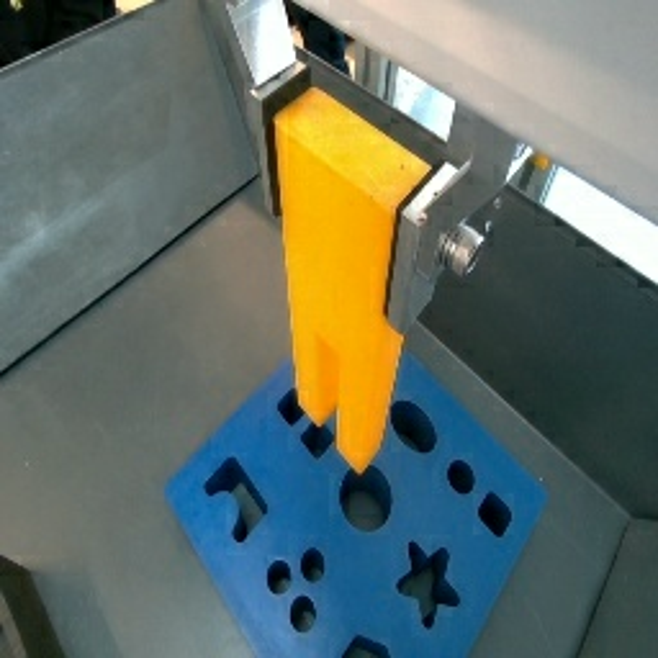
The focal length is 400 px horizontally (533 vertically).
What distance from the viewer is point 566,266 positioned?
1.107 ft

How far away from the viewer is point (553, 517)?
1.217 ft

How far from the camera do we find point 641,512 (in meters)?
0.36

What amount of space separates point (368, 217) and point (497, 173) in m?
0.04

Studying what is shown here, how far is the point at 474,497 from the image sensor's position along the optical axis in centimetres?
32.9

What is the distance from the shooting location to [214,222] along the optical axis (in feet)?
1.82

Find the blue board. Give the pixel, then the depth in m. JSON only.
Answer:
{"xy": [386, 515], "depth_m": 0.341}

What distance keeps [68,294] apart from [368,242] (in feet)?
1.54

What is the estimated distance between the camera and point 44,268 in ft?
1.52

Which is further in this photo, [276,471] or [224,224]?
[224,224]

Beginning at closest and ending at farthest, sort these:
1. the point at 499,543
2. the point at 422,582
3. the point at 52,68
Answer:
the point at 499,543 → the point at 422,582 → the point at 52,68

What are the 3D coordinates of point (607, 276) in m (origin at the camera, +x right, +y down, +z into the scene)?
(0.228, -0.031, 0.317)

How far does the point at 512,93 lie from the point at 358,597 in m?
0.29

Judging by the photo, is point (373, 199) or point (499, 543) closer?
point (373, 199)

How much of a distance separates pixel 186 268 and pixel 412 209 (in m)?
0.46

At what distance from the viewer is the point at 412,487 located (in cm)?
33.3

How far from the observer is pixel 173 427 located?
0.41 metres

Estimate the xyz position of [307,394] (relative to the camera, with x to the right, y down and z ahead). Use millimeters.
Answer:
(-8, 28, 228)
